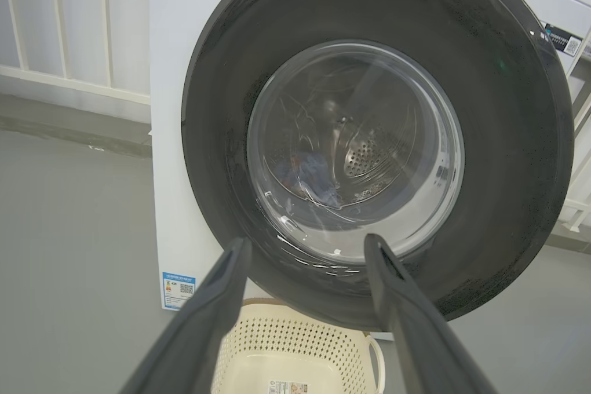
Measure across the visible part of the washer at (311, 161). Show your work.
True size: about 51.7 cm
Endpoints: (153, 161), (571, 161)
Size in the image = 571 - 153 = 418 px
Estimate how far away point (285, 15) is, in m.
0.326
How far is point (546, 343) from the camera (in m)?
0.774
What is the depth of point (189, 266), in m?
0.530
